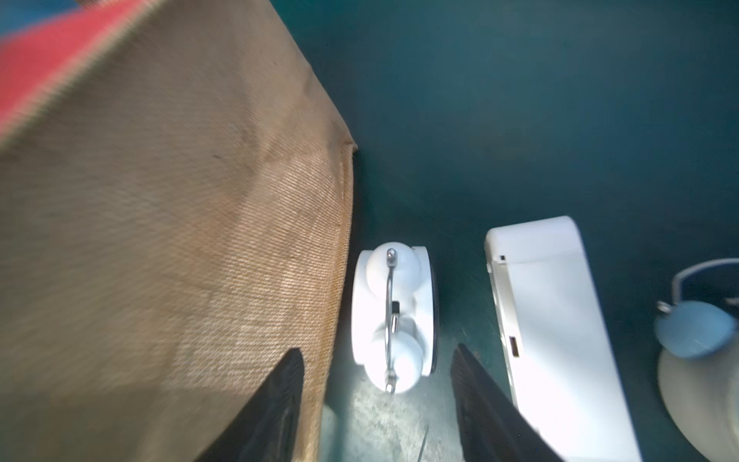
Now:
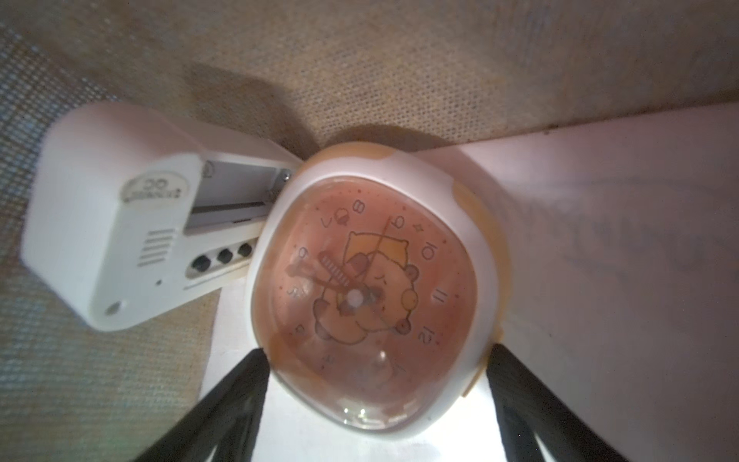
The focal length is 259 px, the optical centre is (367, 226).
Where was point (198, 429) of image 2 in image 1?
on the gripper
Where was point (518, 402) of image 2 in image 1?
on the gripper
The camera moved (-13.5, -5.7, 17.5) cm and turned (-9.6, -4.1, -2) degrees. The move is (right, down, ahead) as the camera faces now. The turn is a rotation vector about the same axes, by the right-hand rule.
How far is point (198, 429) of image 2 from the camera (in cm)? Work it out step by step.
Same point in image 1: it moves with the camera, so can't triangulate
Estimated depth ≈ 6.3 cm
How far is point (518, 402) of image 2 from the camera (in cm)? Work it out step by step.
Same point in image 1: it moves with the camera, so can't triangulate
Estimated depth ≈ 7.7 cm
